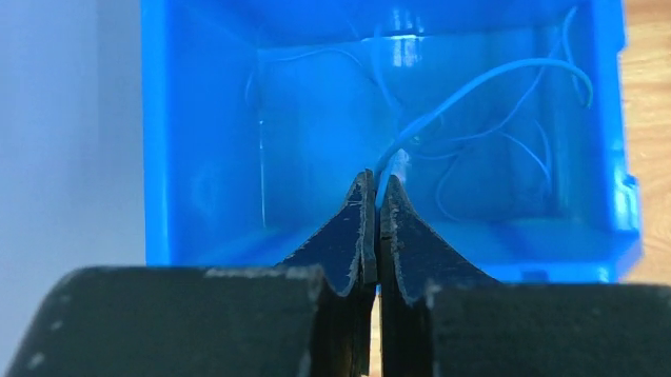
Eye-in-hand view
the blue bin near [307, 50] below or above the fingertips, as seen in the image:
Above
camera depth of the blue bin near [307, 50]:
31.5 cm
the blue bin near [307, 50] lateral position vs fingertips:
Left 5.1 cm
